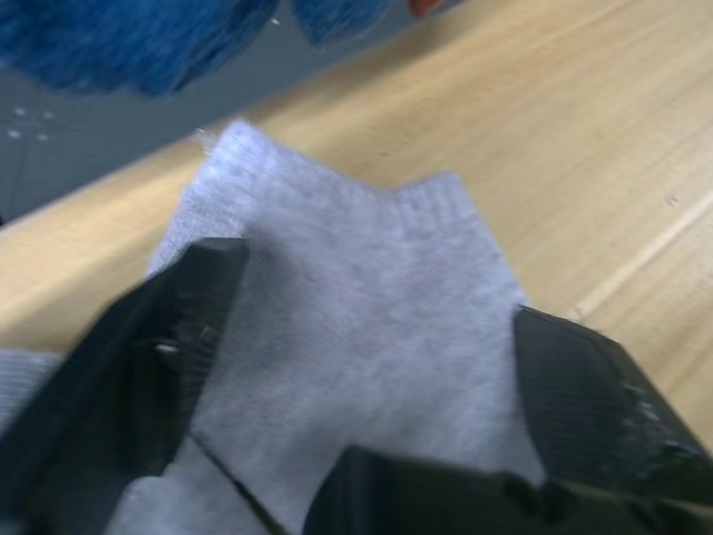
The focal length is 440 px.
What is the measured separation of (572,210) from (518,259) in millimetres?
22

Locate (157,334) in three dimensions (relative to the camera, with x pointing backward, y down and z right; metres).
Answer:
(-0.065, 0.010, -0.030)

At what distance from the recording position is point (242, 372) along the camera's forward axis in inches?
3.57

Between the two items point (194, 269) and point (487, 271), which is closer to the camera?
point (194, 269)

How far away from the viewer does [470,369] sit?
10.0cm

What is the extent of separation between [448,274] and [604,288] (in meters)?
0.042

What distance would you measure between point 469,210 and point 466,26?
65mm

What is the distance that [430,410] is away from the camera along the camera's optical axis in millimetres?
96

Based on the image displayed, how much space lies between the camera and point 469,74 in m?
0.131

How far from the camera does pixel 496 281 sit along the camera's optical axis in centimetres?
11.1

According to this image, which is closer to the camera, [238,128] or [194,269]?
[194,269]

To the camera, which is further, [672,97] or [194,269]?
[672,97]

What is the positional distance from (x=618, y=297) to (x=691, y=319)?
20 mm

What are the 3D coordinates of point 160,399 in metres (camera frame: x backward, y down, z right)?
(-0.068, 0.021, -0.031)

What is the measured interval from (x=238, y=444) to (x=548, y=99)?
0.416ft

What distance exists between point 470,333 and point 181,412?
2.56 inches

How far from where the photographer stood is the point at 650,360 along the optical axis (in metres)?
0.109

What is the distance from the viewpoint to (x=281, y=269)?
100mm

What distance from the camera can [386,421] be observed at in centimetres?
9.3

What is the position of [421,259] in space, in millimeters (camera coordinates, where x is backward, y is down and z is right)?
(-111, -2, 17)

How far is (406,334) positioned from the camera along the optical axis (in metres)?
0.102
